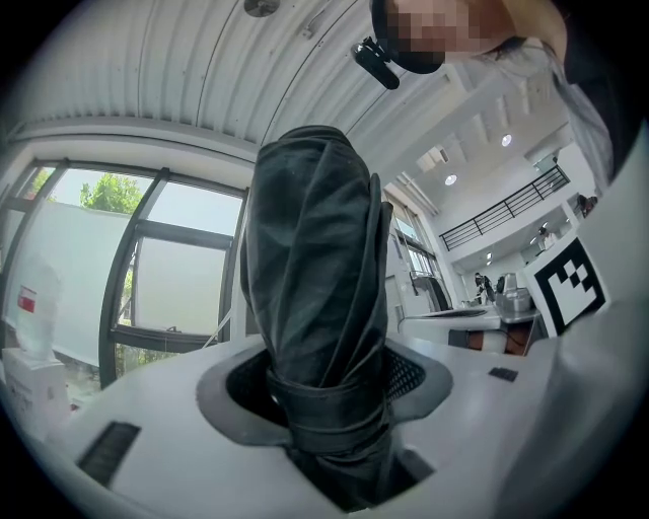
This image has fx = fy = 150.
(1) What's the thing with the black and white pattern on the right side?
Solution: A square fiducial marker
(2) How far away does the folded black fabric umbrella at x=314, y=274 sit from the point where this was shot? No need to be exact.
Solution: 7 cm
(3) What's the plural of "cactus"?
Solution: The plural of "cactus" is "cacti", though "cactuses" is also accepted.
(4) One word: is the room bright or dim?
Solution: Bright
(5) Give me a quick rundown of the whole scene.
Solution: A wide fisheye view of a bright indoor space with a ribbed white ceiling and large dark-framed windows on the left. A folded black umbrella stands upright in the center, in an opening in a pale surface. A person with a pixelated face leans in at the top right, and a railed upper level is visible behind.
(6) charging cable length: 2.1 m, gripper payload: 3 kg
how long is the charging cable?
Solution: 2.1 m
